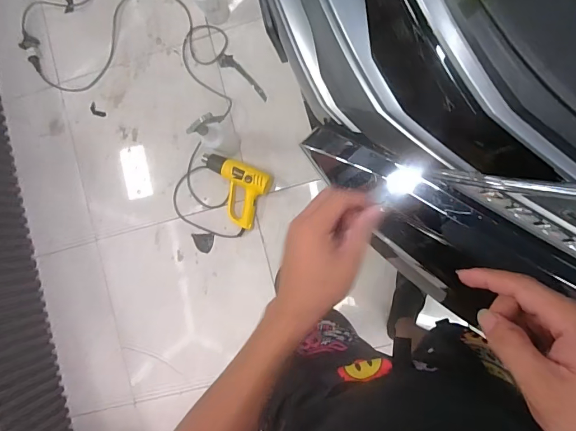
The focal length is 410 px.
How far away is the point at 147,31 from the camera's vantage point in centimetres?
148.1

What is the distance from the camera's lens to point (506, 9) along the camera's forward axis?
32.5cm

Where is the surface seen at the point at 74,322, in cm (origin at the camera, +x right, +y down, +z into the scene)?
(-78.7, 39.5, 157.0)

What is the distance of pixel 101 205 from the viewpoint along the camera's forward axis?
1.527 m

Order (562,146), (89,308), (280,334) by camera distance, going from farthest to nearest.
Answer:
1. (89,308)
2. (280,334)
3. (562,146)

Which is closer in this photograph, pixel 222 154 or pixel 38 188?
pixel 222 154

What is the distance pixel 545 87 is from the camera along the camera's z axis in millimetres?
318

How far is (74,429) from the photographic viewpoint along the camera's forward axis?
1.521m

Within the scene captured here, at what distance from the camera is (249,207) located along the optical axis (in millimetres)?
1386

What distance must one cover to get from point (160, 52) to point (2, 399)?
4.075 feet

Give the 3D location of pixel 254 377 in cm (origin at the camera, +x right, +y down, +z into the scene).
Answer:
(-3.0, 14.8, 37.7)

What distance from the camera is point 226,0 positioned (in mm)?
1392

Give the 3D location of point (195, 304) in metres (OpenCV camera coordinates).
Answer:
(-0.327, 0.320, 1.486)

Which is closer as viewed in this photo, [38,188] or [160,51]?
[160,51]

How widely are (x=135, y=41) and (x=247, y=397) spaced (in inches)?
57.56

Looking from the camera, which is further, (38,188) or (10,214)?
(38,188)

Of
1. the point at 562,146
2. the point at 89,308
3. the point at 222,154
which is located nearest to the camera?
the point at 562,146

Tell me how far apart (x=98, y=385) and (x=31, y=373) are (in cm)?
21.6

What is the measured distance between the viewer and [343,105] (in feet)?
1.589

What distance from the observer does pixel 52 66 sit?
5.112 ft

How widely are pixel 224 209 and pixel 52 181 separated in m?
0.736

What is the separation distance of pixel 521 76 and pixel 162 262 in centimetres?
140.8

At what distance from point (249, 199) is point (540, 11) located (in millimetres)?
1119
